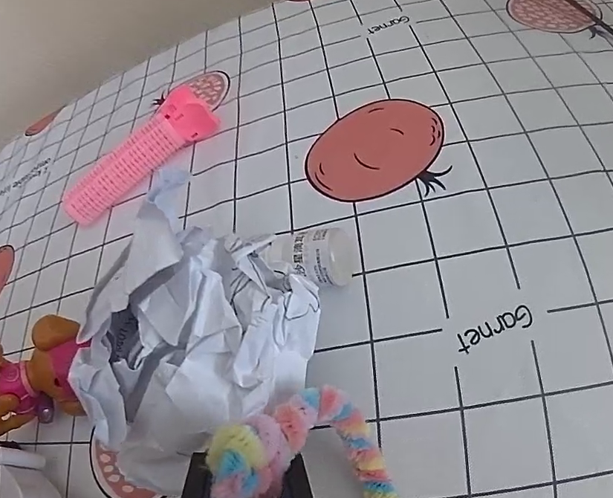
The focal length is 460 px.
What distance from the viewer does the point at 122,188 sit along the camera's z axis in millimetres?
258

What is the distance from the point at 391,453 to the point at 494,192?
112mm

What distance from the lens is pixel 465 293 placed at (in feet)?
0.531

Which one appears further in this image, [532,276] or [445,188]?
[445,188]

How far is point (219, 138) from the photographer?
0.262 metres

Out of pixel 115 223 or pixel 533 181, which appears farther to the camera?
pixel 115 223

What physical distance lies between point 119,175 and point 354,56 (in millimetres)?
157

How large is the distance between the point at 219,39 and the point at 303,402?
307 mm

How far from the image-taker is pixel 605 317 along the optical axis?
0.138 m

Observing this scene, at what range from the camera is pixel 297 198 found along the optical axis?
0.703ft

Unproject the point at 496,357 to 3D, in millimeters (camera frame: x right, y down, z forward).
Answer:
(67, 34, 145)

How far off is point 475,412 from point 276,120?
184 millimetres

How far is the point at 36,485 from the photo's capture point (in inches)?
5.81

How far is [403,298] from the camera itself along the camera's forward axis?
0.169 m

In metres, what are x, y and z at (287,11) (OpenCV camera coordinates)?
(-0.008, -0.188, 0.324)

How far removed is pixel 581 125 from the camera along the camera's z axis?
0.185 metres

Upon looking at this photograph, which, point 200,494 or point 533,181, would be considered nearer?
point 200,494
